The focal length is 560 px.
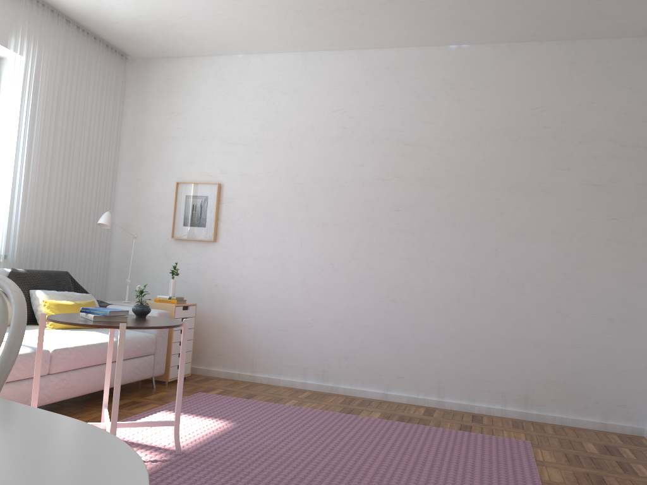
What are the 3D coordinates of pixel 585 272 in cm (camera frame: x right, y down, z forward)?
(195, 15, 416)

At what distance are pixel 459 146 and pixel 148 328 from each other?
9.76 ft

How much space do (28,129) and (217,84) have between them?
5.42ft

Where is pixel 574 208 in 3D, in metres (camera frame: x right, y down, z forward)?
(1.88, -0.33, 4.21)

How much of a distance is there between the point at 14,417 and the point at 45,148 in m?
4.34

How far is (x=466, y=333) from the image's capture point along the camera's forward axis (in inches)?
172

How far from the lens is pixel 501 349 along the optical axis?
4.29 m

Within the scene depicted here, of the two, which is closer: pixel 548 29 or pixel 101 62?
pixel 548 29

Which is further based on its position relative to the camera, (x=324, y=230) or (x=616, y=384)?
(x=324, y=230)

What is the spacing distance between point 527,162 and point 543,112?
1.32 feet

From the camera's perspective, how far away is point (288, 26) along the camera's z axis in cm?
443

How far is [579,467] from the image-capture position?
10.3 ft

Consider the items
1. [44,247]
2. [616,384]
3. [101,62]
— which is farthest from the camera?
[101,62]

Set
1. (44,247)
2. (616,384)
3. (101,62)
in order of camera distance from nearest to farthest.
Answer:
(616,384)
(44,247)
(101,62)

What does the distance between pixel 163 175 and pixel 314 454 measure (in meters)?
3.23

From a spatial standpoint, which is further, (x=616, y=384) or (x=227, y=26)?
(x=227, y=26)

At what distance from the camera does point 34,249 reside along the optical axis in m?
4.38

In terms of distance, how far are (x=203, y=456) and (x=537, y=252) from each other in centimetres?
285

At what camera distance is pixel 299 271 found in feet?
15.7

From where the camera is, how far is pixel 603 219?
4.15m

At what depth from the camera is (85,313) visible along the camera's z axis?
2.64 metres

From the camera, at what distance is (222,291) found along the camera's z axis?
4.99 meters

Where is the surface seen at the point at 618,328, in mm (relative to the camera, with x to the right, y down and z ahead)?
(2149, 552, 4076)
